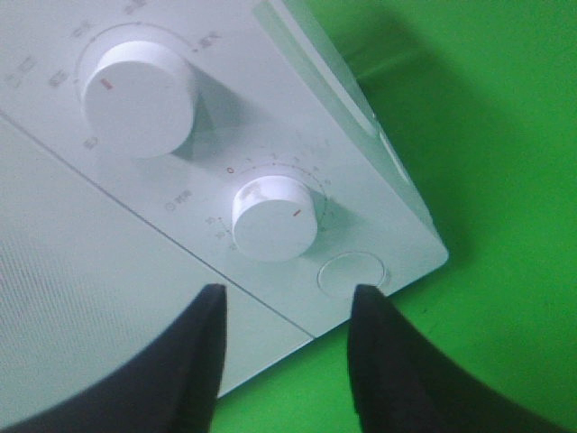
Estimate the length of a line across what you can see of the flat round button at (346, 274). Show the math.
Physical span ≈ 3.5 cm
Opposite edges: (318, 285), (381, 262)
Span in pixels = sqrt((381 - 318)^2 + (285 - 262)^2) = 67 px
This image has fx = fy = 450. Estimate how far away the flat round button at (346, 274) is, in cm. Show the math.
Distance from the camera = focal length * physical span / span in pixels = 450 * 3.5 / 67 = 23.5 cm
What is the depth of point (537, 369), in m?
0.19
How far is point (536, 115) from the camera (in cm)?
27.5
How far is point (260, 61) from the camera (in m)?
0.17
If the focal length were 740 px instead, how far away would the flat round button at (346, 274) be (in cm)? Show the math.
Distance from the camera = focal length * physical span / span in pixels = 740 * 3.5 / 67 = 38.7 cm
